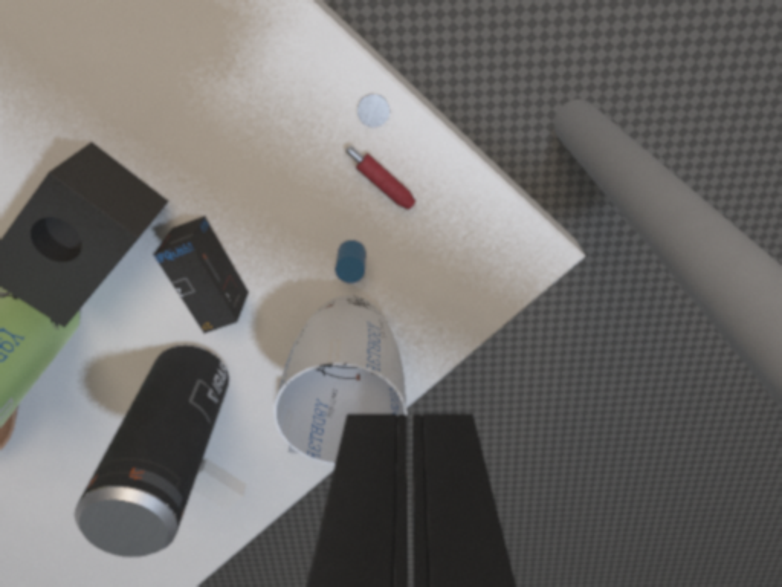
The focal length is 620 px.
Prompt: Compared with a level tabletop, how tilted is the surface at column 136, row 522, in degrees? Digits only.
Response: 0

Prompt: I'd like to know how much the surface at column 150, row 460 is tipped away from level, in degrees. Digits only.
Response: 90

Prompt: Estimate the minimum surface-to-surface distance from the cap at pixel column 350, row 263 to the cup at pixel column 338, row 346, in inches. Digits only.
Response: 0.5

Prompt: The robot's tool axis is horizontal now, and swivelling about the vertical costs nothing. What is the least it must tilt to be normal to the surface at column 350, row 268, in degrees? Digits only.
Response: 90

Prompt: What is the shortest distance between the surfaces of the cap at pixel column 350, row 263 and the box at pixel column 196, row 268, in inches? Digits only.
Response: 2.5

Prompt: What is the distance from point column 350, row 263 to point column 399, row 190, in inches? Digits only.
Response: 2.0

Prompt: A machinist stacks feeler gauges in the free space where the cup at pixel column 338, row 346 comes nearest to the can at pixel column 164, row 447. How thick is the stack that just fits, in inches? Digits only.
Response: 2.2

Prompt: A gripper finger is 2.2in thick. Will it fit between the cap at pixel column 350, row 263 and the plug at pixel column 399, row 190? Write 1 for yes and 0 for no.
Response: 0

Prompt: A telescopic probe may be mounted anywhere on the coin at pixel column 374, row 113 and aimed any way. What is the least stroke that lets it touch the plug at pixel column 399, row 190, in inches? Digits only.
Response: 0.5

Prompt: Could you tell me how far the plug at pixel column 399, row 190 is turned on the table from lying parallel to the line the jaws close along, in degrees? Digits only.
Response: 44

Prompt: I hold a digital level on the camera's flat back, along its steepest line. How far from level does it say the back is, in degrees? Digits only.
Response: 30

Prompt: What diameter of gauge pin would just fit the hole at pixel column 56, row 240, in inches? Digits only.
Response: 1.0

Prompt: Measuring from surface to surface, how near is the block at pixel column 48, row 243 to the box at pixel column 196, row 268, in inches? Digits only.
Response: 0.4

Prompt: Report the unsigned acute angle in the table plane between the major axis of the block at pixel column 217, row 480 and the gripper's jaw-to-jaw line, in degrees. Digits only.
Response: 47

